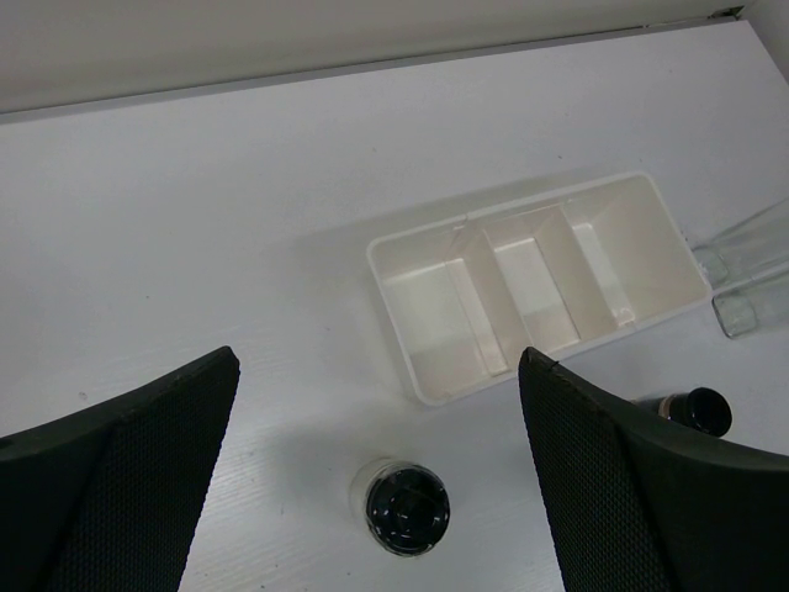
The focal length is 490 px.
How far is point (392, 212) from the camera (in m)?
0.512
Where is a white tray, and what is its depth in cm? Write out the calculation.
Position in the image: (560, 271)
Edges: (394, 326), (677, 230)
Size in the image = sqrt((677 - 394)^2 + (326 - 230)^2) = 299 px
Physical size: about 28.5 cm
Depth = focal length * physical size / size in the image = 490 * 28.5 / 299 = 46.7 cm
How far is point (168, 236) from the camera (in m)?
0.463
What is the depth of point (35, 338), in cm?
41.5
